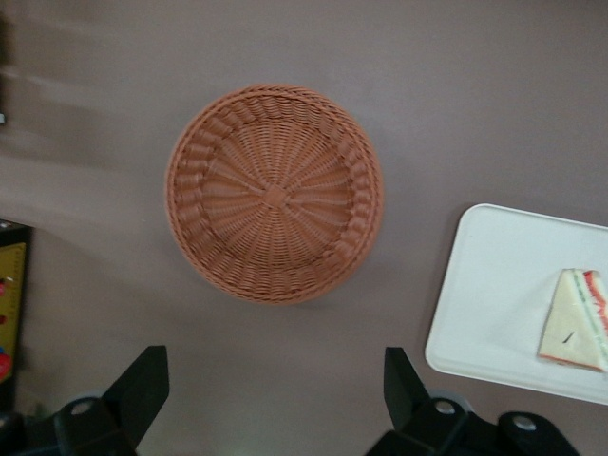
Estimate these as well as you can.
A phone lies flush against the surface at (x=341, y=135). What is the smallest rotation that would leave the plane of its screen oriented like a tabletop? 65 deg.
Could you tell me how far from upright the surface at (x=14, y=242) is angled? 3 deg.
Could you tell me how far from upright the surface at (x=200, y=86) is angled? 90 deg.
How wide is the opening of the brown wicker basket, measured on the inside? 274 millimeters.
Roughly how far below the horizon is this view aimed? 81 deg.
